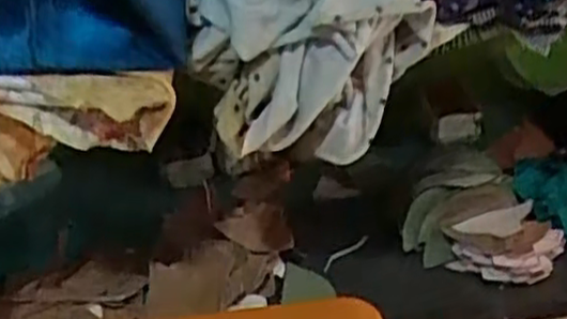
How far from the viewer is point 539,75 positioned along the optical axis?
3.469ft

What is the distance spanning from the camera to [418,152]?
39.02 inches

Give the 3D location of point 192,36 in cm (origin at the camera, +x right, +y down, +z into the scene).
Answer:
(-7.2, -9.7, 63.4)

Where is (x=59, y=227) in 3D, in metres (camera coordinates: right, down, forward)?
(-0.241, 0.073, 0.866)

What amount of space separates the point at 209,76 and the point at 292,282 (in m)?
0.244

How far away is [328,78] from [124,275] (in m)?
0.340

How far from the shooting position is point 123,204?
99.4 cm

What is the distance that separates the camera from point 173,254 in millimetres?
811

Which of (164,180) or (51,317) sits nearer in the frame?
(51,317)

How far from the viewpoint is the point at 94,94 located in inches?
23.49

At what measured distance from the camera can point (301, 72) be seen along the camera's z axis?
0.619 metres

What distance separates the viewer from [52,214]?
870 mm

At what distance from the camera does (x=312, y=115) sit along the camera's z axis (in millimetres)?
624

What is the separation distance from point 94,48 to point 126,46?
3.4 centimetres

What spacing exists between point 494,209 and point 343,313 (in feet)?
0.643

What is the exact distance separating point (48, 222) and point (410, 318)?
404 millimetres

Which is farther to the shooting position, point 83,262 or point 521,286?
point 83,262

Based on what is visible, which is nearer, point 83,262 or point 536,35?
point 536,35

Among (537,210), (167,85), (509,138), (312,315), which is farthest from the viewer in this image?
(509,138)

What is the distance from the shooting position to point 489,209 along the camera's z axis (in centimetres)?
79.1

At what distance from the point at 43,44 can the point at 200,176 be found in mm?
385

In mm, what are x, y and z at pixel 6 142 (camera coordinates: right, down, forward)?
(-220, -13, 640)

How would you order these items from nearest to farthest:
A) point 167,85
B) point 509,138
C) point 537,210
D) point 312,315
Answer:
point 167,85 → point 312,315 → point 537,210 → point 509,138
